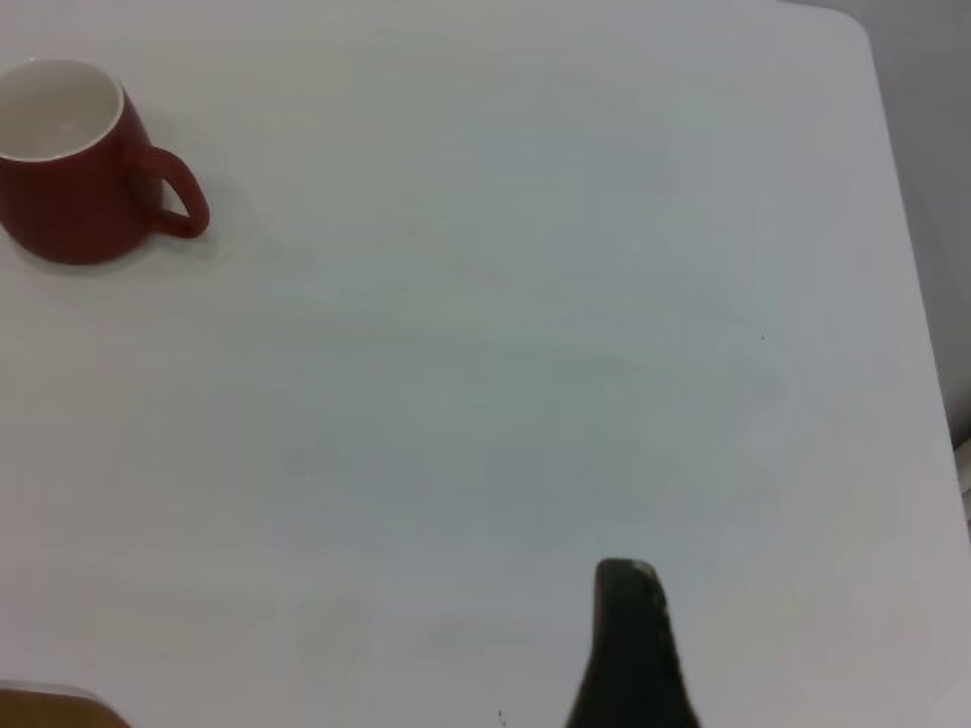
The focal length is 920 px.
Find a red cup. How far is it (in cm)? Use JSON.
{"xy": [82, 173], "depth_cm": 48.9}
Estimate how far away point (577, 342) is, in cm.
55.5
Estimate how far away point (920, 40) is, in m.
0.716
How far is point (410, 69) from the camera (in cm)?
66.1
